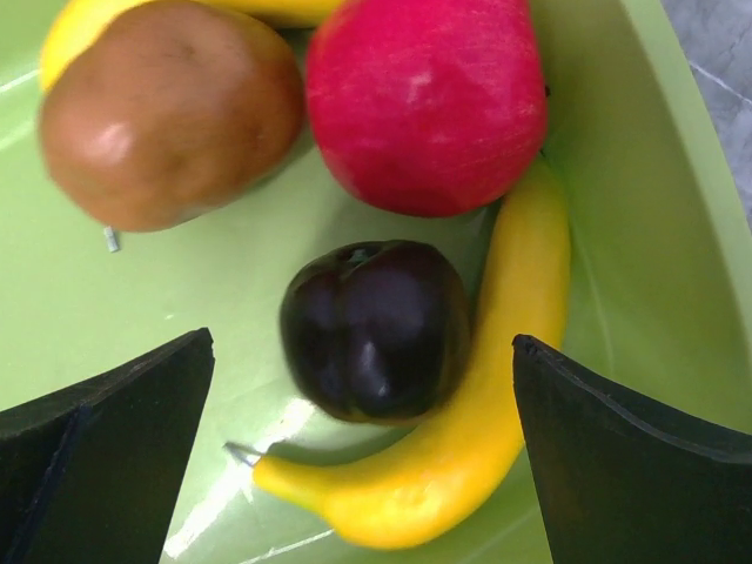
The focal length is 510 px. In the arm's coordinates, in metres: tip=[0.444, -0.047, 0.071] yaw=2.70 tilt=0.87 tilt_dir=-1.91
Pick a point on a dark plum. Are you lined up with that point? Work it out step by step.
Dark plum: pixel (374, 314)
Going straight down, the gripper lands at: (358, 343)
Gap right in the picture ≈ 0.006 m
Gap up in the picture ≈ 0.009 m
Picture right, in the arm's axes = (cos(yaw), sin(yaw)) = (cos(2.70), sin(2.70)) = (-0.904, 0.427)
Picture up, in the arm's axes = (-sin(yaw), cos(yaw)) = (-0.427, -0.904)
Move = gap right × picture right + gap up × picture up = 0.006 × (-0.904, 0.427) + 0.009 × (-0.427, -0.904) = (-0.009, -0.006) m
New position = tip + move = (0.444, -0.047) + (-0.009, -0.006) = (0.435, -0.053) m
Distance to move = √((-0.009)² + (-0.006)²) = 0.011 m
Lined up (within 0.02 m)? 0.011 < 0.02, so yes
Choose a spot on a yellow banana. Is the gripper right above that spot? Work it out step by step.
Yellow banana: pixel (391, 498)
Going straight down, the gripper lands at: (358, 343)
Gap right in the picture ≈ 0.008 m
Gap up in the picture ≈ -0.056 m
Picture right, in the arm's axes = (cos(yaw), sin(yaw)) = (cos(2.70), sin(2.70)) = (-0.904, 0.427)
Picture up, in the arm's axes = (-sin(yaw), cos(yaw)) = (-0.427, -0.904)
Move = gap right × picture right + gap up × picture up = 0.008 × (-0.904, 0.427) + (-0.056) × (-0.427, -0.904) = (0.017, 0.054) m
New position = tip + move = (0.444, -0.047) + (0.017, 0.054) = (0.461, 0.007) m
Distance to move = √(0.017² + 0.054²) = 0.057 m
Lined up (within 0.02 m)? 0.057 ≥ 0.02, so no
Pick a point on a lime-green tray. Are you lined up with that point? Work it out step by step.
Lime-green tray: pixel (14, 310)
Going straight down, the gripper lands at: (358, 343)
Gap right in the picture ≈ -0.158 m
Gap up in the picture ≈ 0.005 m
Picture right, in the arm's axes = (cos(yaw), sin(yaw)) = (cos(2.70), sin(2.70)) = (-0.904, 0.427)
Picture up, in the arm's axes = (-sin(yaw), cos(yaw)) = (-0.427, -0.904)
Move = gap right × picture right + gap up × picture up = -0.158 × (-0.904, 0.427) + 0.005 × (-0.427, -0.904) = (0.141, -0.072) m
New position = tip + move = (0.444, -0.047) + (0.141, -0.072) = (0.585, -0.119) m
Distance to move = √(0.141² + (-0.072)²) = 0.158 m
Lined up (within 0.02 m)? 0.158 ≥ 0.02, so no
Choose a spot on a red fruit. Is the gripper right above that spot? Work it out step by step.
Red fruit: pixel (425, 82)
Going straight down, the gripper lands at: (358, 343)
Gap right in the picture ≈ 0.020 m
Gap up in the picture ≈ 0.069 m
Picture right, in the arm's axes = (cos(yaw), sin(yaw)) = (cos(2.70), sin(2.70)) = (-0.904, 0.427)
Picture up, in the arm's axes = (-sin(yaw), cos(yaw)) = (-0.427, -0.904)
Move = gap right × picture right + gap up × picture up = 0.020 × (-0.904, 0.427) + 0.069 × (-0.427, -0.904) = (-0.048, -0.054) m
New position = tip + move = (0.444, -0.047) + (-0.048, -0.054) = (0.396, -0.101) m
Distance to move = √((-0.048)² + (-0.054)²) = 0.072 m
Lined up (within 0.02 m)? 0.072 ≥ 0.02, so no
